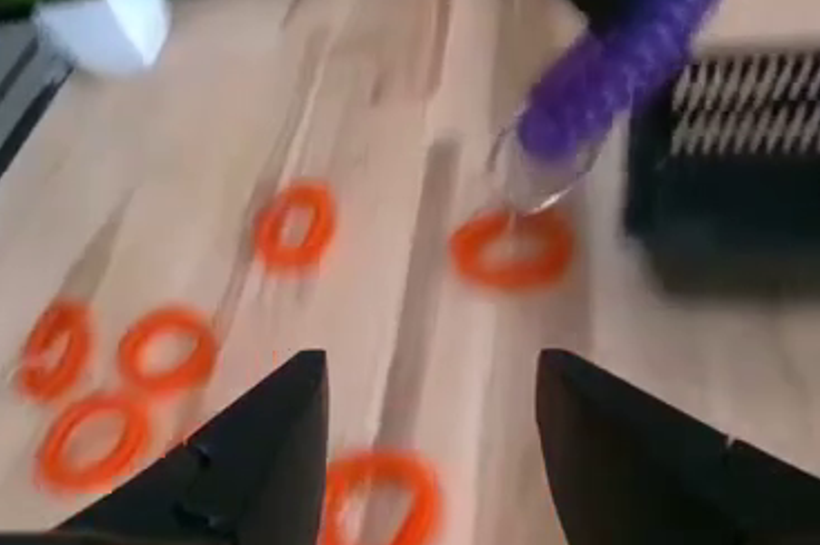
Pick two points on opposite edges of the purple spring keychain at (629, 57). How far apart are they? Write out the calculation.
True span ≈ 1.2 cm
Endpoints: (606, 34), (660, 88)
Span in pixels = √((660 − 606)² + (88 − 34)²) = 76 px
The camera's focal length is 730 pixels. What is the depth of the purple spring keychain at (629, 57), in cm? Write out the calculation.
Depth = focal length × true span ÷ span in pixels = 730 × 1.2 ÷ 76 = 11.5 cm
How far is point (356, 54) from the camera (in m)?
0.497
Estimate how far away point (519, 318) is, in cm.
32.5
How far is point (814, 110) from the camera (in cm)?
32.2
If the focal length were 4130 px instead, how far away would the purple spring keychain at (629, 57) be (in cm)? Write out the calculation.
Depth = focal length × true span ÷ span in pixels = 4130 × 1.2 ÷ 76 = 65.2 cm
